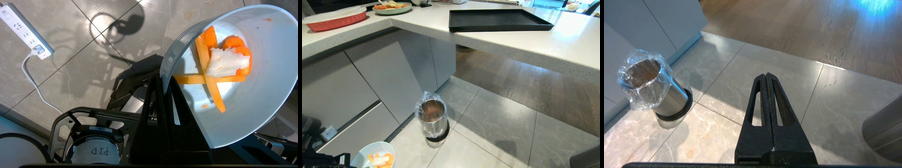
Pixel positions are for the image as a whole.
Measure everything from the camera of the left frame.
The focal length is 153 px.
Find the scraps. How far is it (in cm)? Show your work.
Pixel: (221, 63)
Edges: (226, 76), (231, 48)
Size in the image = sqrt((231 - 226)^2 + (76 - 48)^2) = 28 px
True size: about 2.3 cm
Distance = focal length * true size / size in the image = 153 * 2.3 / 28 = 12.6 cm
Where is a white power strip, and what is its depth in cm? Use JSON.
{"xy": [25, 30], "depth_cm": 58.2}
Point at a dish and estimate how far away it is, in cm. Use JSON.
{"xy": [256, 98], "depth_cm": 13.6}
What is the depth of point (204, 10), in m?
0.69
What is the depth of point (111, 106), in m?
0.60
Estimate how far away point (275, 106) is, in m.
0.12
